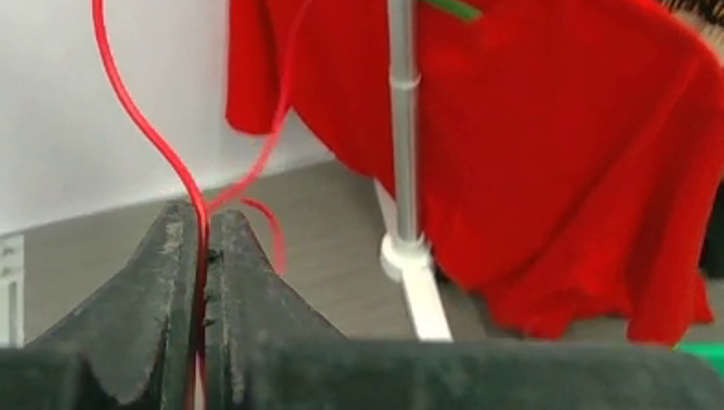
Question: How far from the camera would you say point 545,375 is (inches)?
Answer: It's 1.4in away.

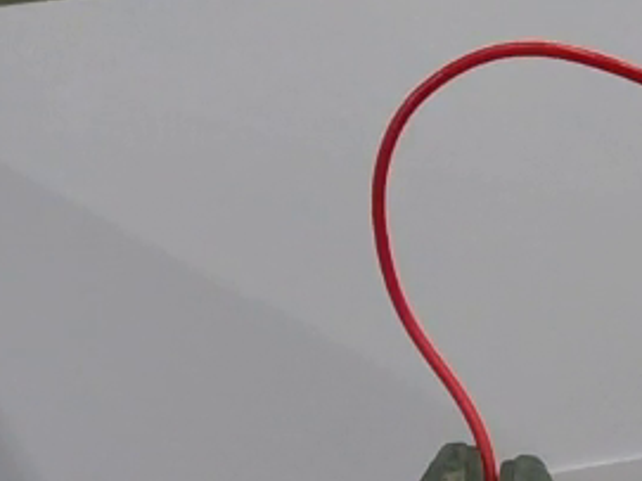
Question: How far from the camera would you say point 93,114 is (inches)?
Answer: It's 26.2in away.

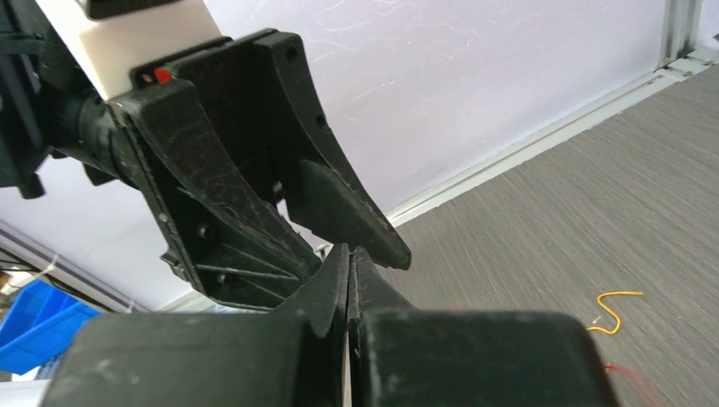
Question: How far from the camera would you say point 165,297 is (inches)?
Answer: It's 27.0in away.

